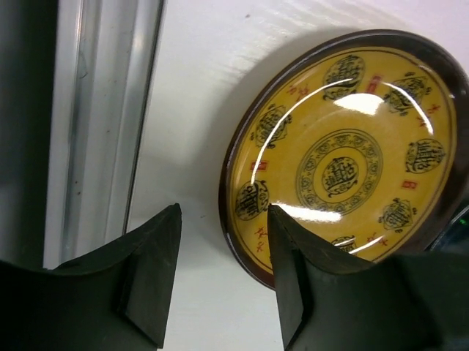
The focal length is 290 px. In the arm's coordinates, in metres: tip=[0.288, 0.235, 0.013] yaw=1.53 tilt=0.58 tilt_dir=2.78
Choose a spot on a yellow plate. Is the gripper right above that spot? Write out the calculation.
Yellow plate: at (347, 142)
Spot straight below the gripper: (224, 211)
Error right in the picture ≈ 0.070 m
Error up in the picture ≈ 0.032 m
Picture right, in the arm's axes = (cos(yaw), sin(yaw)) = (cos(1.53), sin(1.53)) = (0.041, 0.999)
Picture up, in the arm's axes = (-sin(yaw), cos(yaw)) = (-0.999, 0.041)
Move = error right · picture right + error up · picture up = 0.070 · (0.041, 0.999) + 0.032 · (-0.999, 0.041) = (-0.029, 0.071) m
Target = tip + move = (0.288, 0.235) + (-0.029, 0.071) = (0.259, 0.306) m
Distance to move = √((-0.029)² + 0.071²) = 0.077 m
Lined up (within 0.02 m)? 0.077 ≥ 0.02, so no
